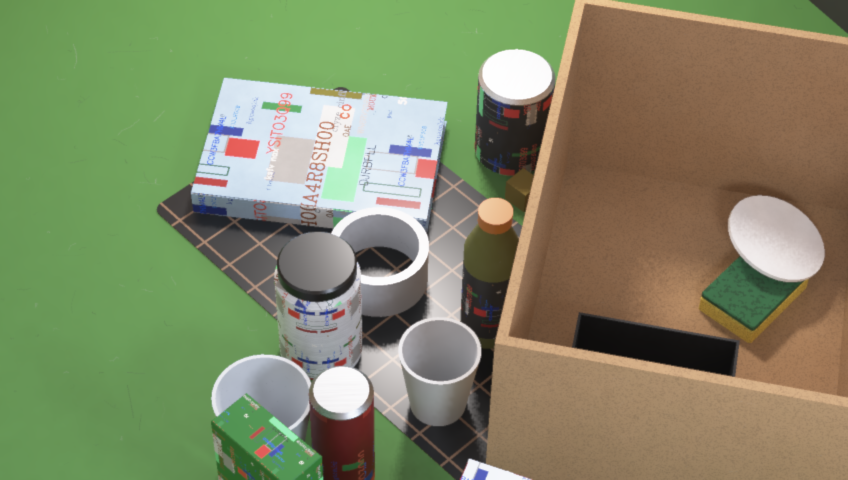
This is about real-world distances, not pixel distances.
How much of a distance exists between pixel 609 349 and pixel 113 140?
1.799 ft

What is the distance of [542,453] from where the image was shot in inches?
59.35

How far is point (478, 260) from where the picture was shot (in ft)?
5.197

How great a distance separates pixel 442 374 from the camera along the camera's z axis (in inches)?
64.55

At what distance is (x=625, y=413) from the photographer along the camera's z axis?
4.722 feet

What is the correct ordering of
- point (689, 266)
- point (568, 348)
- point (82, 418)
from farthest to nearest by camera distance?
point (689, 266) > point (82, 418) > point (568, 348)

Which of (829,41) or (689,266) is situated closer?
(829,41)

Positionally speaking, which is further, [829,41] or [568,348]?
[829,41]

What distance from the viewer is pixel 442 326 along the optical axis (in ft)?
5.244

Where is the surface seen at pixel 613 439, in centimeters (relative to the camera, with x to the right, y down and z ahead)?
(15.3, 16.1, 147.0)

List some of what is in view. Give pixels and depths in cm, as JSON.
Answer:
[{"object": "sponge", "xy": [747, 299], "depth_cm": 167.7}, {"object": "block", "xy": [519, 189], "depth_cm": 176.5}]

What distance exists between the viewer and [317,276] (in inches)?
61.31

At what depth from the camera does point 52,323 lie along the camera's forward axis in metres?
1.686

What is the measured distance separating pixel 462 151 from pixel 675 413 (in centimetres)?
48.9

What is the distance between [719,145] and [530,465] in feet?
1.338

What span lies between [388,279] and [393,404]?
4.53 inches

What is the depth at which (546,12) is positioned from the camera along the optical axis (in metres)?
1.959

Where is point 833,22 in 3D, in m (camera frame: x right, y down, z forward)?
(0.439, -0.233, 1.956)
